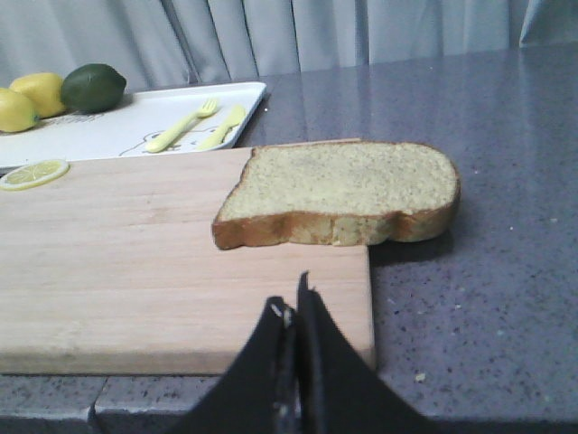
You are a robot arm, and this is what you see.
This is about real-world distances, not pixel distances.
How far is the spot at (x=287, y=251) located from the spot at (x=220, y=127)? The Euclidean distance from the spot at (x=287, y=251) to the spot at (x=220, y=127) measures 27.8 cm.
Which has more distance from the camera: the spot at (x=145, y=173) or the spot at (x=287, y=251)? Out of the spot at (x=287, y=251) and the spot at (x=145, y=173), the one further from the camera is the spot at (x=145, y=173).
Which object has the greater depth, the spot at (x=530, y=139) or the spot at (x=220, y=127)? Given the spot at (x=530, y=139) and the spot at (x=220, y=127), the farther one from the lens is the spot at (x=220, y=127).
depth from camera for the spot at (x=523, y=179) Measured from the camera, the spot at (x=523, y=179) is 31.6 cm away.
